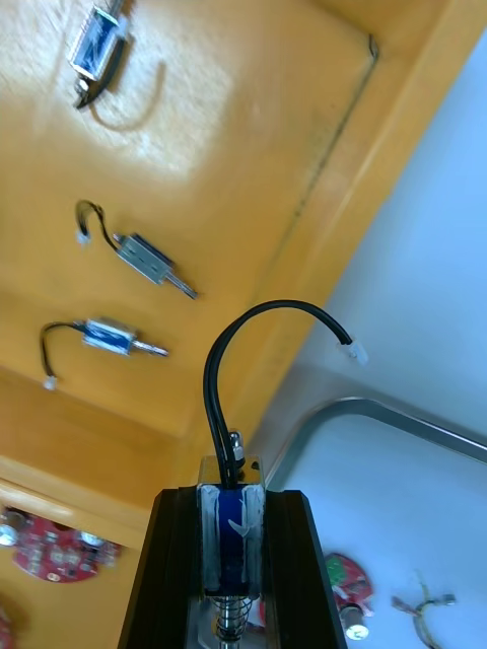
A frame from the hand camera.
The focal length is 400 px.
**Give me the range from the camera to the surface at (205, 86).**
21.2 centimetres

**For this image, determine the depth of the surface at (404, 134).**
15.7 centimetres

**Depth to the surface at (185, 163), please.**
22.4 centimetres

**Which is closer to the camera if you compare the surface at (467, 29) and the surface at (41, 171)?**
the surface at (467, 29)

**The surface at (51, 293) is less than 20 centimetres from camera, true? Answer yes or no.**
no

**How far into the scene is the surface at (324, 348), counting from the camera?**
25.7 centimetres

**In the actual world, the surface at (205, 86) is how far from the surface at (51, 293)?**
15.3 centimetres

